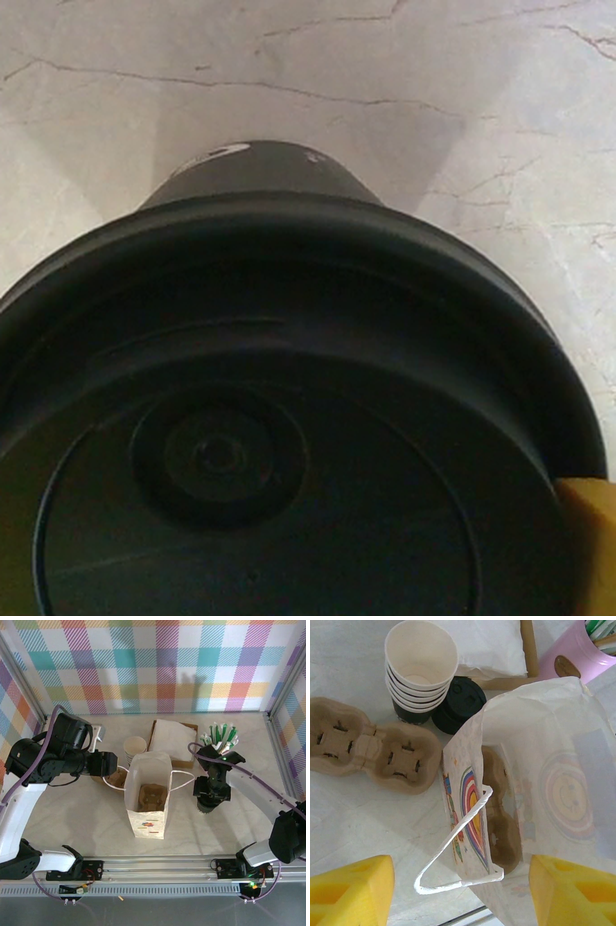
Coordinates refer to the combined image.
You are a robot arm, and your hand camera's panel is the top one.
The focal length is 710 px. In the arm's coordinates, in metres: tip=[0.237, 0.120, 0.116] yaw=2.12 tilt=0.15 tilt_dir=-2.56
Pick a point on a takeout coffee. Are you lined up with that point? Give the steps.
Takeout coffee: pixel (261, 437)
Going straight down, the gripper lands at: (263, 523)
Gap right in the image ≈ 0.000 m
Gap up in the image ≈ 0.020 m
Image right, in the arm's axes = (cos(yaw), sin(yaw)) = (cos(2.12), sin(2.12)) = (-0.522, 0.853)
Image up, in the arm's axes = (-sin(yaw), cos(yaw)) = (-0.853, -0.522)
Move = gap right × image right + gap up × image up = 0.000 × (-0.522, 0.853) + 0.020 × (-0.853, -0.522) = (-0.017, -0.010) m
Target = tip + move = (0.237, 0.120) + (-0.017, -0.010) = (0.220, 0.110) m
Distance to move = √((-0.017)² + (-0.010)²) = 0.01972 m
Lined up (within 0.02 m)? 0.01972 < 0.02, so yes
